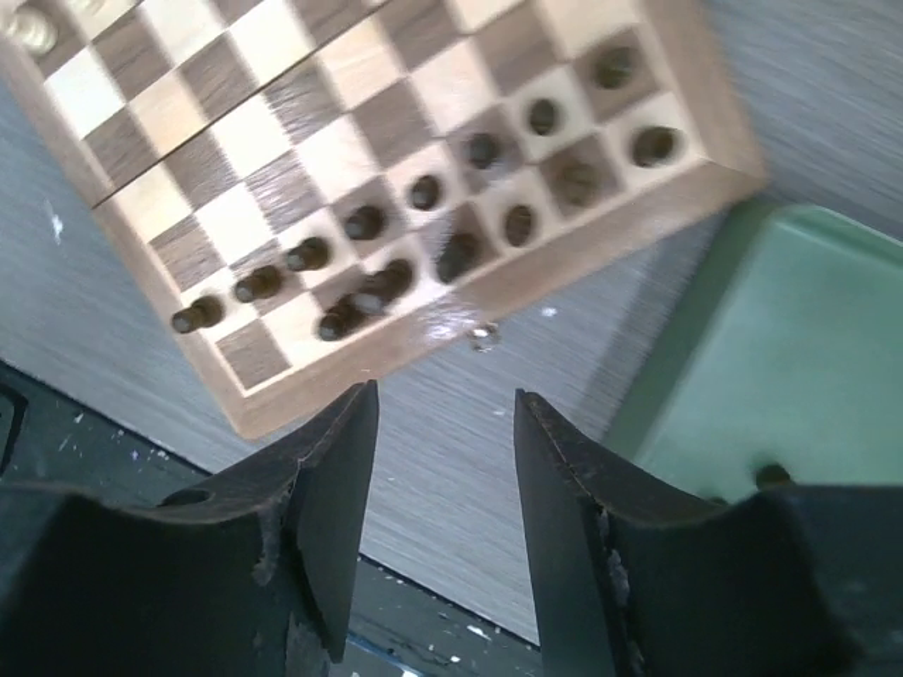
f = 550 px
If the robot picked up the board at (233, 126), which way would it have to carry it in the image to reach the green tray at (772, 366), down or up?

Down

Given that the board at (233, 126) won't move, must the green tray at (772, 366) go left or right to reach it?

Left

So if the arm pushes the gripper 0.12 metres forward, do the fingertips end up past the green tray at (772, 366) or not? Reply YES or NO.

YES

